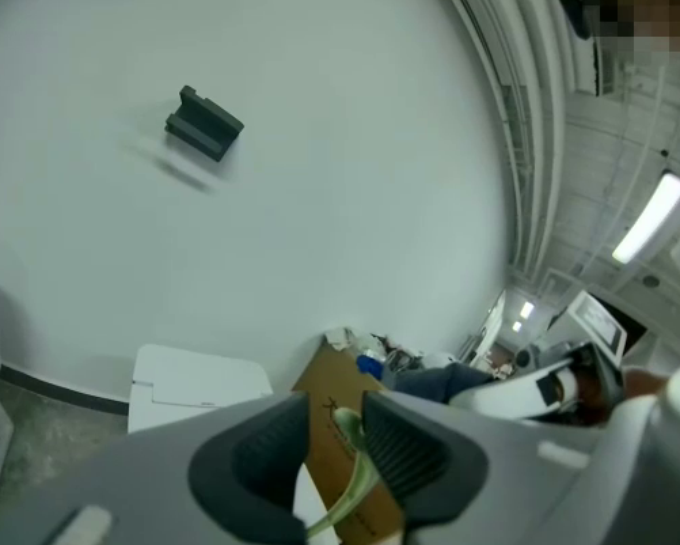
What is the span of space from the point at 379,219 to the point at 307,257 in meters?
0.360

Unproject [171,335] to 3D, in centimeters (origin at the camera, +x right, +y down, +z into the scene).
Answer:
(-57.2, 20.1, 55.1)

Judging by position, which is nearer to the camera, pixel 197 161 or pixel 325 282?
pixel 197 161

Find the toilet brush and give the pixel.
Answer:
[360, 476]

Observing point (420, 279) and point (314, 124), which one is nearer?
point (314, 124)

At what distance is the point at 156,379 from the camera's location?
0.351 m

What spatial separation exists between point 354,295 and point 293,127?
72.2 cm

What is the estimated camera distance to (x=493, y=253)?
2012 mm

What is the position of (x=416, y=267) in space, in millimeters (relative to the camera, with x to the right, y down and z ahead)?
(445, -36, 1160)

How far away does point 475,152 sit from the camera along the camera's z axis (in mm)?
1150

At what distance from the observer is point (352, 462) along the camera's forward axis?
0.602m

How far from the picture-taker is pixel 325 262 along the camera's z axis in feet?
2.624

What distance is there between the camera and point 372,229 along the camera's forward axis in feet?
2.857

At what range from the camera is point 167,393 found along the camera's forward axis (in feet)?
1.125

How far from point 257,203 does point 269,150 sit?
0.528 ft

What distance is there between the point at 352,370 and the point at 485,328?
372.2 cm

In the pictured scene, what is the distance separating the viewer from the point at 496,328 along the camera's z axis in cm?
410.8

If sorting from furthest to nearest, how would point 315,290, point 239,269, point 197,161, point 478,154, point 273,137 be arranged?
1. point 478,154
2. point 315,290
3. point 239,269
4. point 273,137
5. point 197,161
